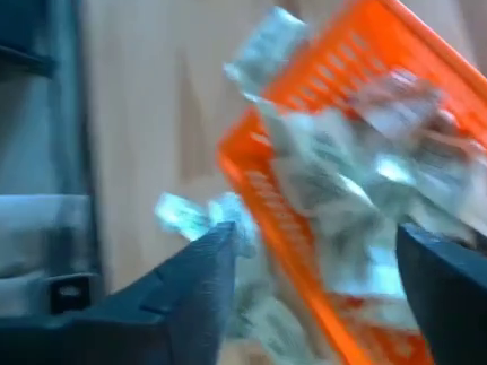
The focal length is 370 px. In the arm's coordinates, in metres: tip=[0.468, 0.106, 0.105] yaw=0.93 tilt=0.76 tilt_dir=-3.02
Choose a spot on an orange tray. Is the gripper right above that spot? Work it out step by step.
Orange tray: at (376, 38)
Where the gripper would land: (415, 236)
Offset right in the picture ≈ -0.004 m
Offset up in the picture ≈ 0.098 m
Picture right, in the arm's axes = (cos(yaw), sin(yaw)) = (cos(0.93), sin(0.93)) = (0.598, 0.802)
Picture up, in the arm's axes = (-sin(yaw), cos(yaw)) = (-0.802, 0.598)
Move = offset right × picture right + offset up × picture up = -0.004 × (0.598, 0.802) + 0.098 × (-0.802, 0.598) = (-0.081, 0.055) m
New position = tip + move = (0.468, 0.106) + (-0.081, 0.055) = (0.387, 0.161) m
Distance to move = √((-0.081)² + 0.055²) = 0.098 m
Lined up (within 0.02 m)? 0.098 ≥ 0.02, so no
